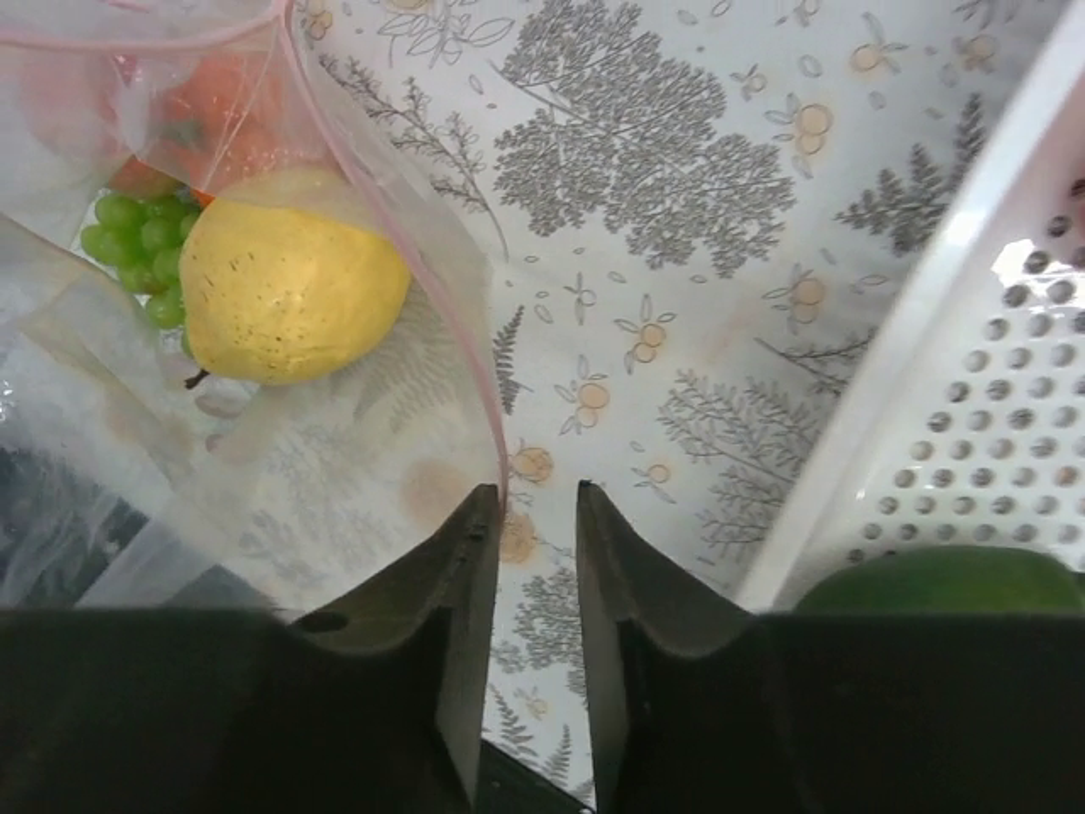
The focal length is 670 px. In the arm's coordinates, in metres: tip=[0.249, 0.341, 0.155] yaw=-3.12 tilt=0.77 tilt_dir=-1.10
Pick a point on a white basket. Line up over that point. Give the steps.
White basket: at (955, 436)
Spot straight below the gripper: (670, 402)
Error right in the image ~ 0.103 m
Error up in the image ~ -0.004 m
Image right, in the arm's axes = (cos(yaw), sin(yaw)) = (cos(-3.12), sin(-3.12)) = (-1.000, -0.022)
Image up, in the arm's axes = (-sin(yaw), cos(yaw)) = (0.022, -1.000)
Move = error right * image right + error up * image up = 0.103 * (-1.000, -0.022) + (-0.004) * (0.022, -1.000) = (-0.103, 0.002) m
New position = tip + move = (0.249, 0.341) + (-0.103, 0.002) = (0.146, 0.343) m
Distance to move = sqrt((-0.103)**2 + 0.002**2) = 0.103 m
Already lined up (within 0.02 m)? 0.103 >= 0.02, so no
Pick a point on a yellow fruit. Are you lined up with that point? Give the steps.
Yellow fruit: at (295, 292)
Spot straight below the gripper: (670, 402)
Error right in the image ~ -0.109 m
Error up in the image ~ 0.044 m
Image right, in the arm's axes = (cos(yaw), sin(yaw)) = (cos(-3.12), sin(-3.12)) = (-1.000, -0.022)
Image up, in the arm's axes = (-sin(yaw), cos(yaw)) = (0.022, -1.000)
Move = error right * image right + error up * image up = -0.109 * (-1.000, -0.022) + 0.044 * (0.022, -1.000) = (0.110, -0.042) m
New position = tip + move = (0.249, 0.341) + (0.110, -0.042) = (0.359, 0.299) m
Distance to move = sqrt(0.110**2 + (-0.042)**2) = 0.118 m
Lined up (within 0.02 m)? 0.118 >= 0.02, so no
